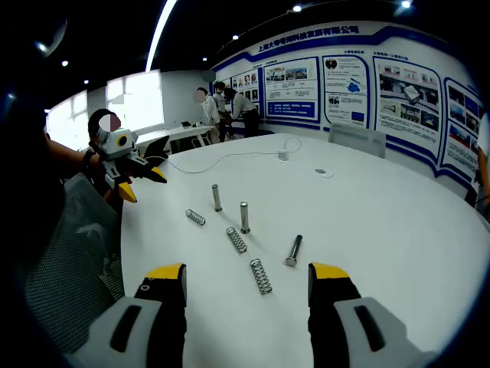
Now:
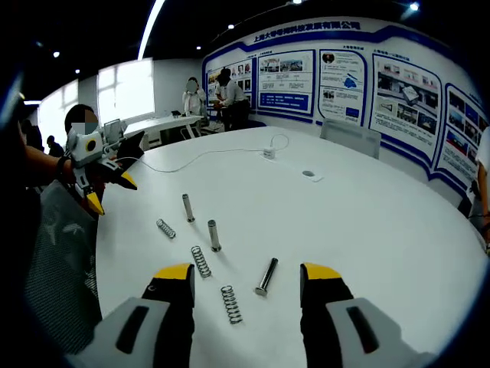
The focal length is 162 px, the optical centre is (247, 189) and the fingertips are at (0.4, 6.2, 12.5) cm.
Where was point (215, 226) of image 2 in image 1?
[247, 208]
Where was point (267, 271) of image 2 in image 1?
[295, 244]
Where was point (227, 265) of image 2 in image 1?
[257, 244]
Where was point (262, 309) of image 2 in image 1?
[292, 279]
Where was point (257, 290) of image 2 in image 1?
[288, 260]
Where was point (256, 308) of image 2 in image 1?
[285, 278]
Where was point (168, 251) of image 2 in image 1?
[198, 237]
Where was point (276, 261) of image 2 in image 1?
[300, 238]
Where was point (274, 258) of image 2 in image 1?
[299, 235]
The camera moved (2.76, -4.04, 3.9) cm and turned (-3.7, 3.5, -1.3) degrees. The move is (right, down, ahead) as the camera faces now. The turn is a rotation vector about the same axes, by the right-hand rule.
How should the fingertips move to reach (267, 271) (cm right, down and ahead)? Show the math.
Same point in image 1: (295, 244)
Lens distortion: too large to triangulate
Depth ≈ 20.0 cm
Right of the camera ≈ 2.7 cm
Down from the camera ≈ 11.3 cm
From the fingertips = (right, down, depth) - fingertips = (2.7, 11.3, 20.0) - (0.4, 6.2, 12.5) = (2.3, 5.1, 7.5) cm
Between the fingers? no
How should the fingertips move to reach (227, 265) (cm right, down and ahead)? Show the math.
Same point in image 1: (257, 244)
Lens distortion: too large to triangulate
Depth ≈ 21.8 cm
Right of the camera ≈ -3.0 cm
Down from the camera ≈ 11.2 cm
From the fingertips = (right, down, depth) - fingertips = (-3.0, 11.2, 21.8) - (0.4, 6.2, 12.5) = (-3.4, 5.0, 9.3) cm
Between the fingers? no
